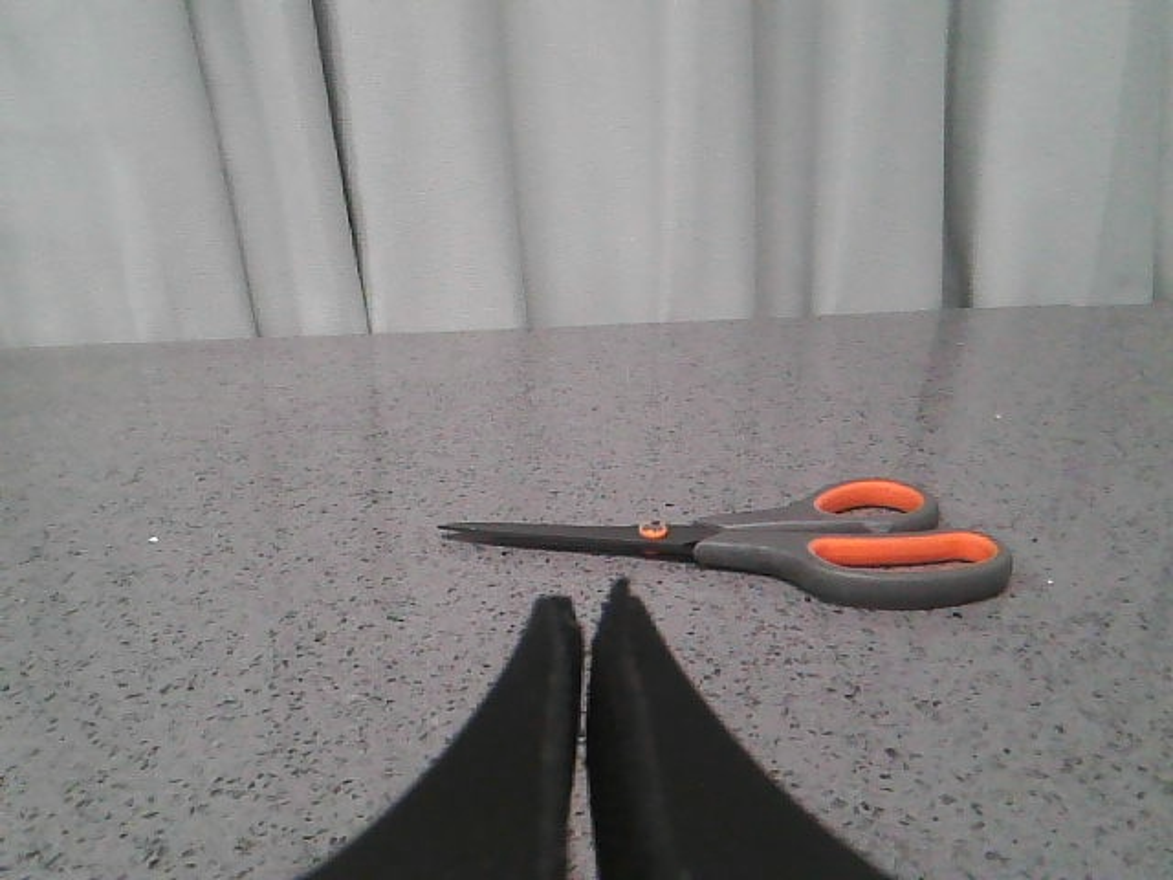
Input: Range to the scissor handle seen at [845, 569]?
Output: 30 centimetres.
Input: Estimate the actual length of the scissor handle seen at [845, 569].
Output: 10 centimetres.
